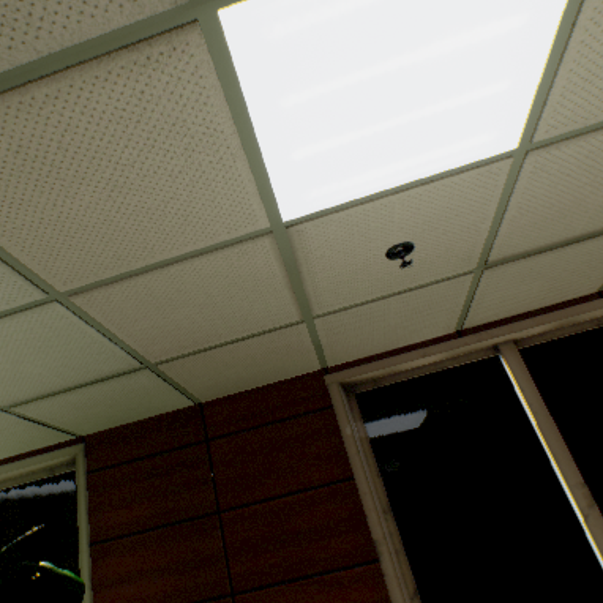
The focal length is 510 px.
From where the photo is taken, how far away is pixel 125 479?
374 cm

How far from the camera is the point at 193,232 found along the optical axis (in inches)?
77.2

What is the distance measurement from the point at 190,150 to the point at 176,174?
0.38 ft

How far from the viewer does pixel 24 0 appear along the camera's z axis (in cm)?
104

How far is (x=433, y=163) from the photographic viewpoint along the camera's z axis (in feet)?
6.54

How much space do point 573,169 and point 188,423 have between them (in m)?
2.97

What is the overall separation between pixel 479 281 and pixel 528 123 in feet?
4.34

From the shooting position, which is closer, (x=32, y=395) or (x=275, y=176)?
(x=275, y=176)

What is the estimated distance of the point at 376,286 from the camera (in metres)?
2.83

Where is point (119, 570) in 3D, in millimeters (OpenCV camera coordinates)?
(-1288, 1880, 3488)

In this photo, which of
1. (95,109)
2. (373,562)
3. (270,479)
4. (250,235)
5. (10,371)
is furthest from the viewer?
(270,479)

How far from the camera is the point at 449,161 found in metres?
2.01

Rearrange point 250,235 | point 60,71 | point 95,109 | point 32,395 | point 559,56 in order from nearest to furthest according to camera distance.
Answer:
1. point 60,71
2. point 95,109
3. point 559,56
4. point 250,235
5. point 32,395

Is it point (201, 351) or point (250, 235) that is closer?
point (250, 235)

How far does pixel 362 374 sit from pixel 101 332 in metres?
2.00

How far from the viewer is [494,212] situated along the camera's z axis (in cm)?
248

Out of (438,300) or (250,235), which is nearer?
(250,235)

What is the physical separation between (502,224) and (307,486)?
7.04 ft

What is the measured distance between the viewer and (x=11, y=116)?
1.28 m

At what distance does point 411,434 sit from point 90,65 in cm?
329

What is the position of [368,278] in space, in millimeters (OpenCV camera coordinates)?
(339, -126, 2723)

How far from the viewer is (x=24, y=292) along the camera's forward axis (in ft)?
6.57

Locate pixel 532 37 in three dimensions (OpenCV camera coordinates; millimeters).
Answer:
(683, -796, 1575)
